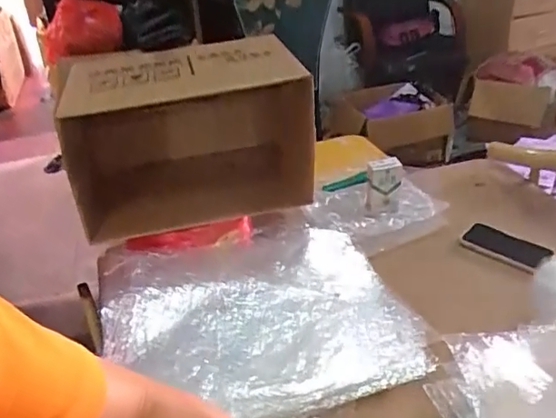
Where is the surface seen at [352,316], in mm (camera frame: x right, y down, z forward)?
(118, 171, 851)

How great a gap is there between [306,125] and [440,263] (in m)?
0.363

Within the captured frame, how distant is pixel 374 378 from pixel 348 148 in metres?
0.730

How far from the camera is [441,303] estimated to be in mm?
971

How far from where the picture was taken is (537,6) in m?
2.339

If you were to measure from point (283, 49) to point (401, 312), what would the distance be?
0.505 metres

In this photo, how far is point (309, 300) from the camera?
889 millimetres

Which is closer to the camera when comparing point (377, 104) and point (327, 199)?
point (327, 199)

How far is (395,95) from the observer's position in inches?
93.72

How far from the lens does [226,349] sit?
0.824 metres

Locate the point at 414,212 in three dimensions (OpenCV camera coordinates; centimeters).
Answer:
(28.6, 0.7, 112.0)

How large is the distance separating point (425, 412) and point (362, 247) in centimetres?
36.9

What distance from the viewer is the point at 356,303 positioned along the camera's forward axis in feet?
2.888

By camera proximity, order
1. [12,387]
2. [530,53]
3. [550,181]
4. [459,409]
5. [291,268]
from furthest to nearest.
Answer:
[530,53] > [550,181] > [291,268] > [459,409] > [12,387]

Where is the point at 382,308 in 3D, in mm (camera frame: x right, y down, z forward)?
(170, 162, 875)

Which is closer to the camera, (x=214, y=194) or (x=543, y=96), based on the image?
(x=214, y=194)

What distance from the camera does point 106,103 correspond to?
91.1cm

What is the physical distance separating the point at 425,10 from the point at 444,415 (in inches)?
78.87

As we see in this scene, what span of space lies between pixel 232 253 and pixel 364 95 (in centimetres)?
171.8

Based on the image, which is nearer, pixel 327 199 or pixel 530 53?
pixel 327 199

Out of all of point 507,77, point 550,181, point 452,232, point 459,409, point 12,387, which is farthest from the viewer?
point 507,77

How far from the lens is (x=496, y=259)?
3.260 feet

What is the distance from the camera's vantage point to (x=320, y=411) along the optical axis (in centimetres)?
74.0
